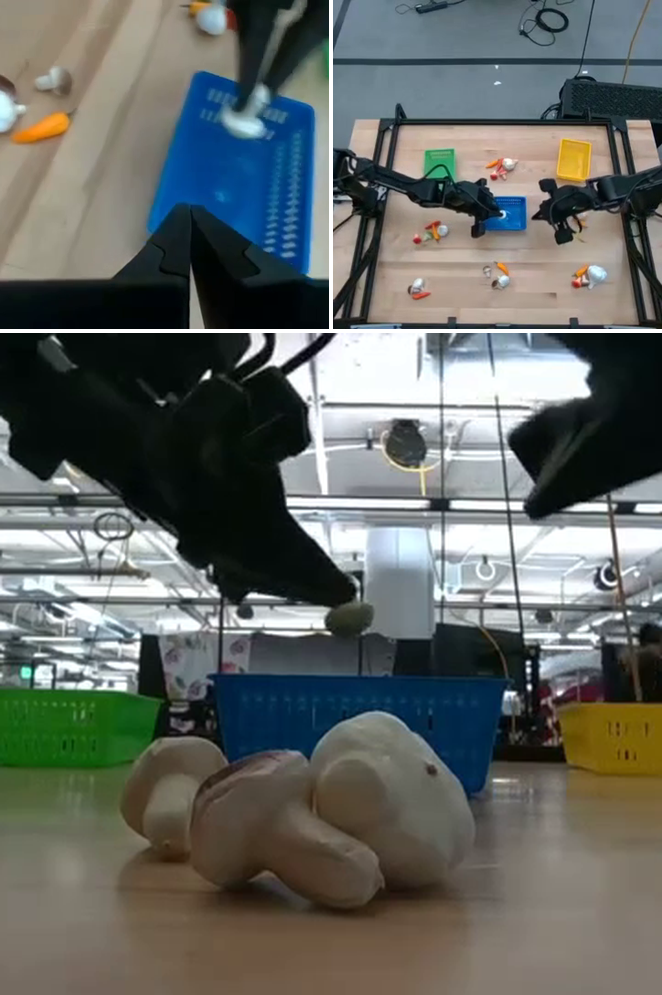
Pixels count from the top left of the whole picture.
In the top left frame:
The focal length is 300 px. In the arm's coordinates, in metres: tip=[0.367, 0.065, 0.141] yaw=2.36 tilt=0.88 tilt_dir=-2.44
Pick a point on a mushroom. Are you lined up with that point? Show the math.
Mushroom: pixel (242, 123)
Going straight down, the gripper lands at: (155, 280)
Offset right in the picture ≈ 0.046 m
Offset up in the picture ≈ 0.079 m
Picture right, in the arm's axes = (cos(yaw), sin(yaw)) = (cos(2.36), sin(2.36)) = (-0.710, 0.704)
Picture up, in the arm's axes = (-sin(yaw), cos(yaw)) = (-0.704, -0.710)
Move = offset right · picture right + offset up · picture up = 0.046 · (-0.710, 0.704) + 0.079 · (-0.704, -0.710) = (-0.088, -0.024) m
Goal = tip + move = (0.367, 0.065) + (-0.088, -0.024) = (0.279, 0.041) m
Distance to move = √((-0.088)² + (-0.024)²) = 0.091 m
Lined up (within 0.02 m)? 0.091 ≥ 0.02, so no
